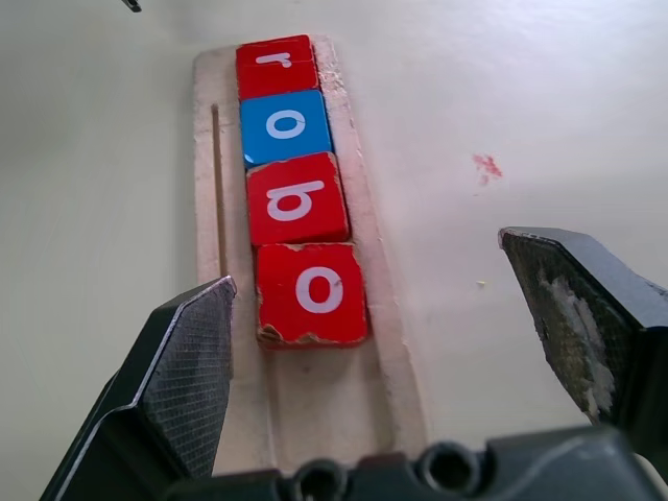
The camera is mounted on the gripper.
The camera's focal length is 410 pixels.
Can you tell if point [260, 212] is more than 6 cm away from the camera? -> Yes
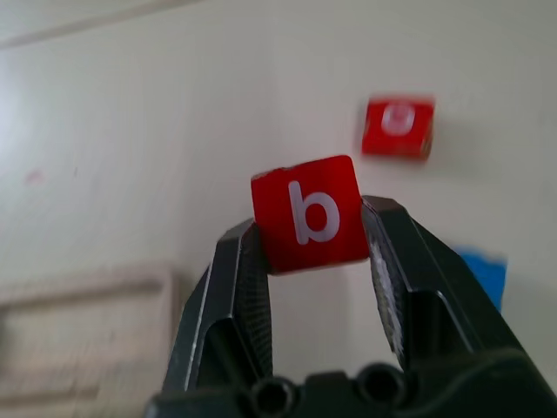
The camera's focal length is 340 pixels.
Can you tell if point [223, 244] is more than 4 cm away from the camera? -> Yes
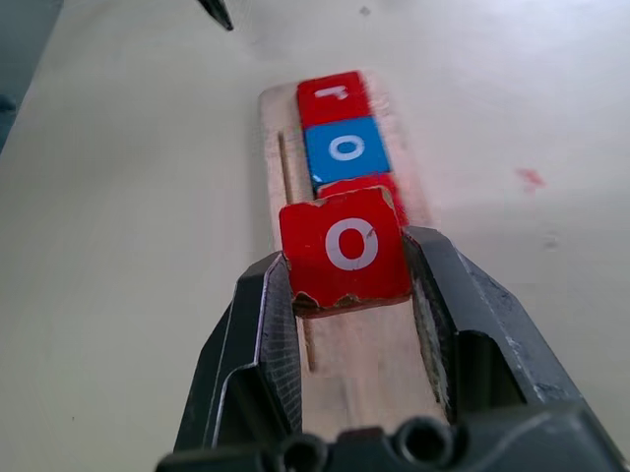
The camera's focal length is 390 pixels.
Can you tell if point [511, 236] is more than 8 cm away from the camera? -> Yes
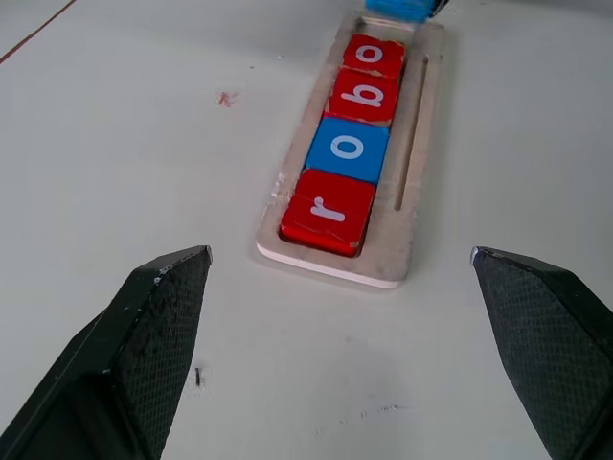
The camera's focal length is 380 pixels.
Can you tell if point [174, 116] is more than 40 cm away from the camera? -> No
